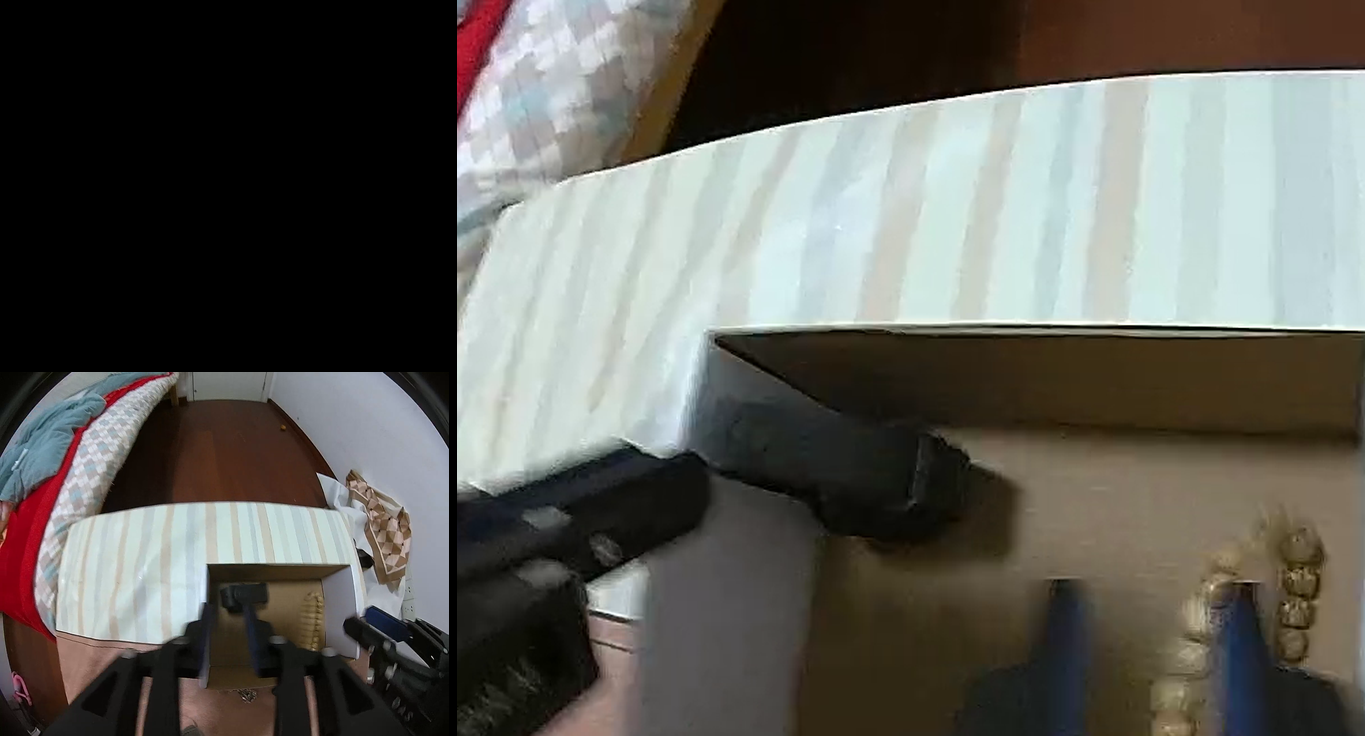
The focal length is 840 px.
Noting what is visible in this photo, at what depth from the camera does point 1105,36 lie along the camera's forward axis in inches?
35.06

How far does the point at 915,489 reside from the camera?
21.3 cm

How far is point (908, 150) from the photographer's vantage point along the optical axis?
1.056 feet

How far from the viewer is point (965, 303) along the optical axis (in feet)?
0.928

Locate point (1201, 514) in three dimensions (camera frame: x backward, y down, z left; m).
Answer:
(-0.219, 0.041, -0.079)

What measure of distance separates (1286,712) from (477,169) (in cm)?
53.5

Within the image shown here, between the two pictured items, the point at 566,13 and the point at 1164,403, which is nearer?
the point at 1164,403

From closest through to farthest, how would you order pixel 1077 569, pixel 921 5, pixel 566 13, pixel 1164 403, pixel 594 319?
pixel 1164 403, pixel 1077 569, pixel 594 319, pixel 566 13, pixel 921 5

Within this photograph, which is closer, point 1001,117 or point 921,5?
point 1001,117

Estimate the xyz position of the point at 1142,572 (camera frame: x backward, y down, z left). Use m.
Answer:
(-0.221, 0.057, -0.062)

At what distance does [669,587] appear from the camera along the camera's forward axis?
220 mm

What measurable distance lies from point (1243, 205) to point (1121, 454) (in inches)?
3.52

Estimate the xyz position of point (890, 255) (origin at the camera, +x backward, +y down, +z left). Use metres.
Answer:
(-0.305, -0.040, 0.008)

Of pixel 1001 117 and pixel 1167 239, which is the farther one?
pixel 1001 117

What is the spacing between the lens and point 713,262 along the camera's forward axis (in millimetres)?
352

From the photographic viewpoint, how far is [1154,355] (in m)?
0.185

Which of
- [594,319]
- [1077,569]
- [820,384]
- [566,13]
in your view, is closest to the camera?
[1077,569]

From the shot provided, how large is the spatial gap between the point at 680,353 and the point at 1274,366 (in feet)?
0.796

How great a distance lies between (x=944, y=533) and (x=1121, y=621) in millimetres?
60

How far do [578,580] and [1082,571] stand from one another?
150 millimetres

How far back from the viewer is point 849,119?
343 millimetres

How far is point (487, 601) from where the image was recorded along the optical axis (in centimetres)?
10.9

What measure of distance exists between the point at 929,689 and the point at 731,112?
3.400 ft
